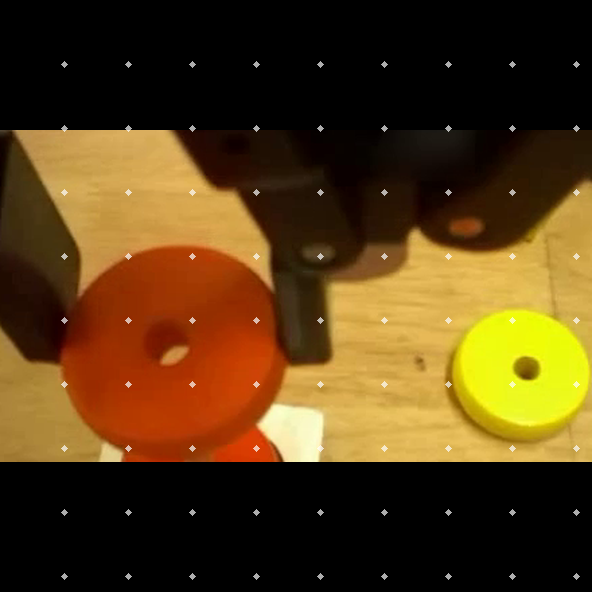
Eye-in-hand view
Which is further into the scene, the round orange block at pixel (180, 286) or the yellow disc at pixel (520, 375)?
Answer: The yellow disc.
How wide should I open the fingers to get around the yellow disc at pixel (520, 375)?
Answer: 3.8 centimetres.
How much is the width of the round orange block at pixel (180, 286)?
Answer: 3.6 centimetres.
